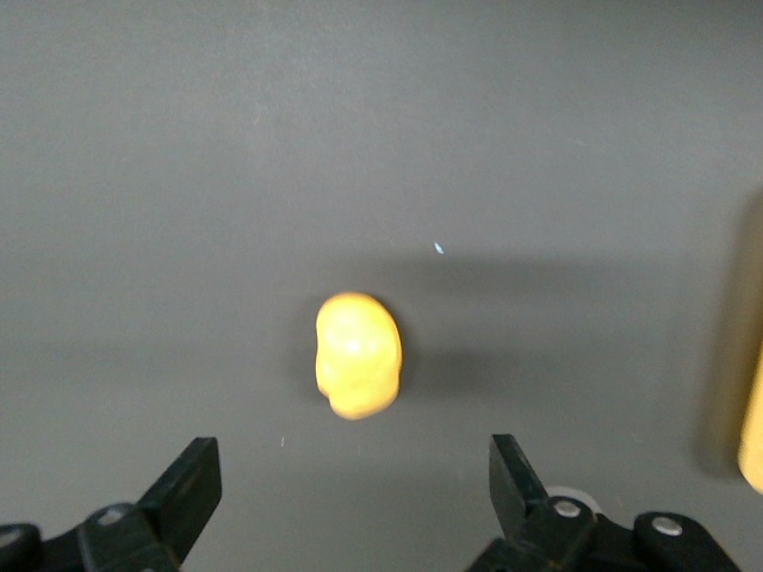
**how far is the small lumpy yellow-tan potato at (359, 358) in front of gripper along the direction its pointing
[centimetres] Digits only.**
16.2

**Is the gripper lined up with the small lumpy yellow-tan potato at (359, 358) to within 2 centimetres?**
yes

